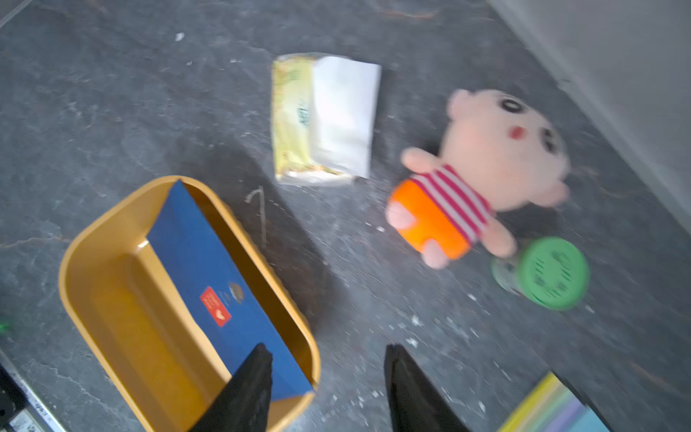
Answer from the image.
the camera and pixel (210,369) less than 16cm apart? no
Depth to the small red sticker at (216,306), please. Somewhere near 25.0cm.
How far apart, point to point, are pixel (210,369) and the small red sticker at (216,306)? About 8.9cm apart.
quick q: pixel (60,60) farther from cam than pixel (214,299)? yes
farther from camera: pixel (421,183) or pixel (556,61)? It would be pixel (556,61).
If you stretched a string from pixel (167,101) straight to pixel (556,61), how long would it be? ~50.0cm
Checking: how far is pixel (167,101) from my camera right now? 29.7cm, roughly.
